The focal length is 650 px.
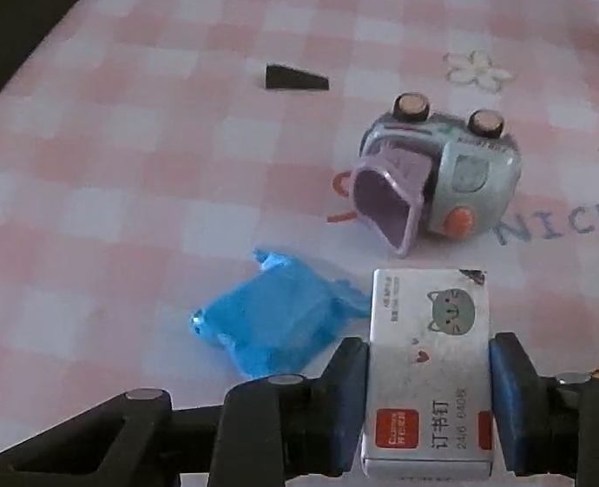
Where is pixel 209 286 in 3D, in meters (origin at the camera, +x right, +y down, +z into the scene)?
(-0.033, 0.016, 0.235)

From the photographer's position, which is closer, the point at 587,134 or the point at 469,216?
the point at 469,216

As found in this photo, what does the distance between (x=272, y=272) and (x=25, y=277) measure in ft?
0.331

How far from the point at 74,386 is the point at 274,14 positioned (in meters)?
0.238

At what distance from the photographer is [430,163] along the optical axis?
0.230 metres

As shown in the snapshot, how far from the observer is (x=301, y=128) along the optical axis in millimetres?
292

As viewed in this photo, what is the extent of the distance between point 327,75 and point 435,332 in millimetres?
202

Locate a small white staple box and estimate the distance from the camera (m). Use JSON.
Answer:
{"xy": [429, 369], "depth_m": 0.143}

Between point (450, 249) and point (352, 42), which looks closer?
point (450, 249)

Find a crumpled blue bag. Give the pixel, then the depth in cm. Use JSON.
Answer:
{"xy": [268, 325], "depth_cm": 20.1}

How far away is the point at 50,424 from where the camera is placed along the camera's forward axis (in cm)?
19.9

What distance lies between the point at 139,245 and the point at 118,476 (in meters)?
0.177

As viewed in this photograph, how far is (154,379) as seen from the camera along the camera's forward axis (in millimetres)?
212

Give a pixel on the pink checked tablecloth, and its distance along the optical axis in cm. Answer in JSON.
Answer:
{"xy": [155, 117], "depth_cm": 29.5}

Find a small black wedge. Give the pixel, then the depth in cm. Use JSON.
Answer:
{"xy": [294, 78], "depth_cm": 30.7}

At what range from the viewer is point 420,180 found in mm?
228

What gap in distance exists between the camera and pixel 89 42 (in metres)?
0.333

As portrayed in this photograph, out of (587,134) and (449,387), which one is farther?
(587,134)

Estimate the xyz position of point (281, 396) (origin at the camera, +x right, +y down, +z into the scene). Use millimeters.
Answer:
(-3, 24, 101)

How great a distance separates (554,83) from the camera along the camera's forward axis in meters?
0.325

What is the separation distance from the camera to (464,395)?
137 millimetres
